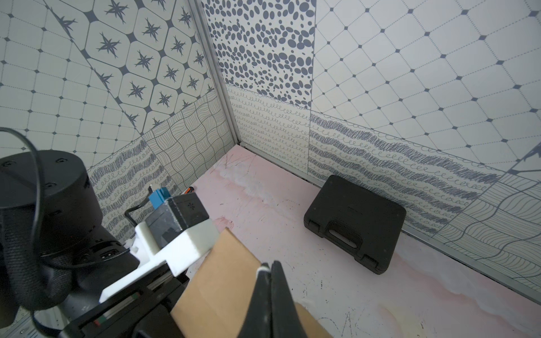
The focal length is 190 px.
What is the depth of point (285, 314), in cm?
6.4
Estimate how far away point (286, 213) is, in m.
0.64
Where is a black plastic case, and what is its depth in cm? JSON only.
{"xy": [354, 222], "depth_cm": 53.0}
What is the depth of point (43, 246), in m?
0.14
